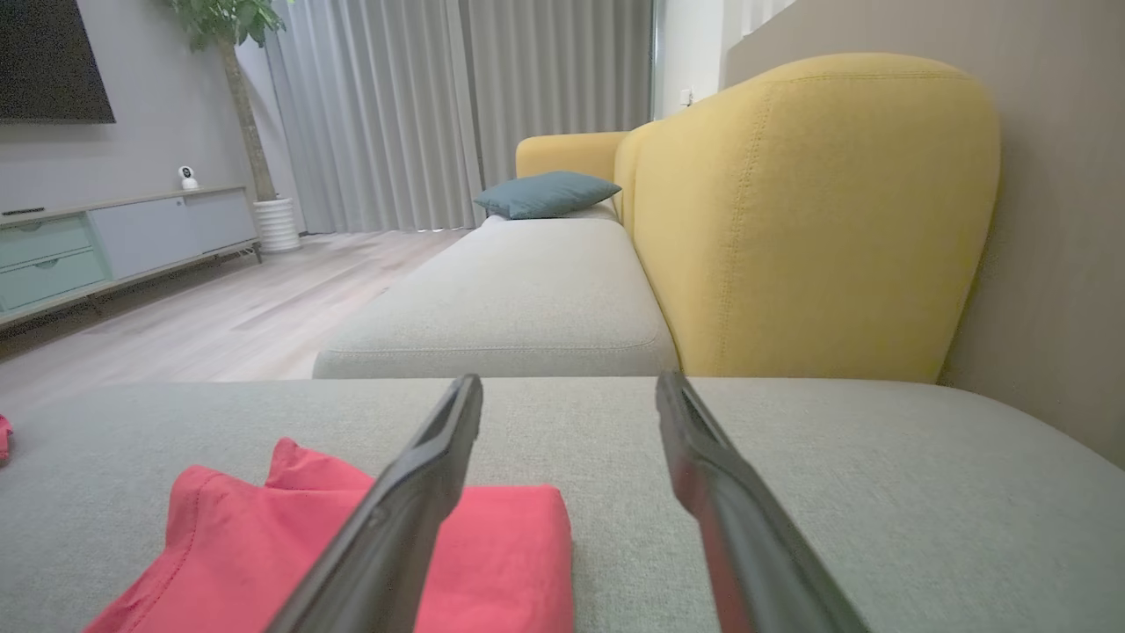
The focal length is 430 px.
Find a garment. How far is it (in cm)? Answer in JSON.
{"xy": [251, 533], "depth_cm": 20.0}
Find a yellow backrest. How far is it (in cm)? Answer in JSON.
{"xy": [814, 200], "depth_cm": 45.0}
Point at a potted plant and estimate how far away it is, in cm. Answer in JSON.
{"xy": [221, 23], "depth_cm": 255.8}
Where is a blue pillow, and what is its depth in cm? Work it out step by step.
Position in the image: (552, 194)
Edge pixels: (485, 207), (612, 183)
Size in pixels = √((612 - 485)² + (207 - 183)²) = 129 px
Actual size ≈ 52.6 cm
Depth = focal length · actual size / size in pixels = 430 · 52.6 / 129 = 175.3 cm
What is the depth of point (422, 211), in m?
3.728
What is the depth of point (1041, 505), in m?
0.260
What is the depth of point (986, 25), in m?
0.472
